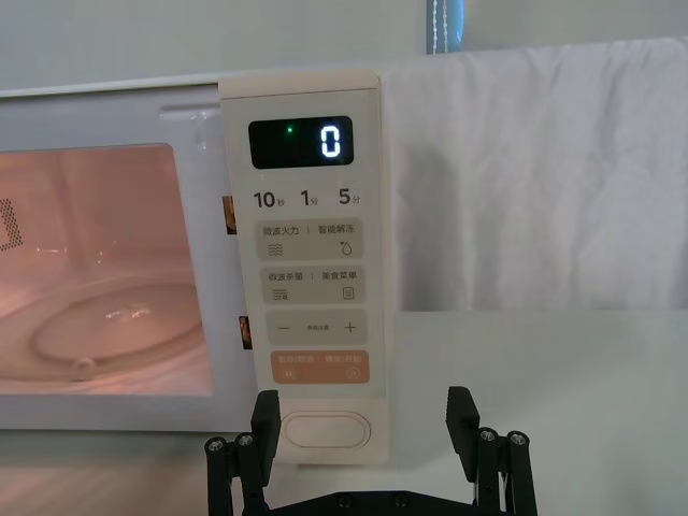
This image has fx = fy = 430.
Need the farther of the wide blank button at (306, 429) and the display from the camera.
The wide blank button is further.
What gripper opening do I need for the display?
My estimate is 0.024m.
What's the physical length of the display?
I'd say 0.053m.
